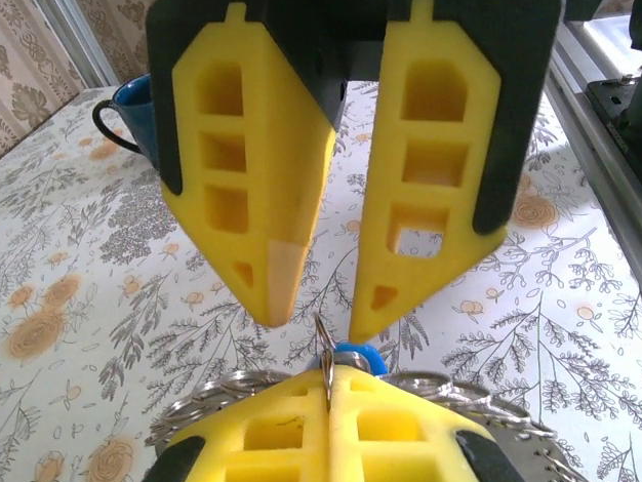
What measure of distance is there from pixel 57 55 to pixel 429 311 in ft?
2.426

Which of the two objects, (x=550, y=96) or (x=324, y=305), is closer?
(x=324, y=305)

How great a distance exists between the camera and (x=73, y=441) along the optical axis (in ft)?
0.797

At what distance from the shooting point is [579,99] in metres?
0.409

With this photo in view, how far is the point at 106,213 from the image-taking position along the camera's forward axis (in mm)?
413

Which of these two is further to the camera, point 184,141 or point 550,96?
point 550,96

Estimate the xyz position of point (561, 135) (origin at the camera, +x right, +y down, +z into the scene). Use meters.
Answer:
(0.227, -0.099, 0.374)

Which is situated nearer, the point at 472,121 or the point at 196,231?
the point at 472,121

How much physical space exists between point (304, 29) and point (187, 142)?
0.037 m

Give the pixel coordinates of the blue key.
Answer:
(360,357)

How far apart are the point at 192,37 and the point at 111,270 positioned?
12.72 inches

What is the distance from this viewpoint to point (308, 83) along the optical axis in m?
0.096

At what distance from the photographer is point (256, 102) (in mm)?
75

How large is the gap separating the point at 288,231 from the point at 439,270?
1.40 inches

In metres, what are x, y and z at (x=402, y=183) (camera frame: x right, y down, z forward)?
(0.014, -0.010, 0.071)

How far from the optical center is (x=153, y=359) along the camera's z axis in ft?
0.904

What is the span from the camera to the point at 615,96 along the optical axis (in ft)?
1.280

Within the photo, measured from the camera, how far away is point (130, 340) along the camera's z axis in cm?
29.1
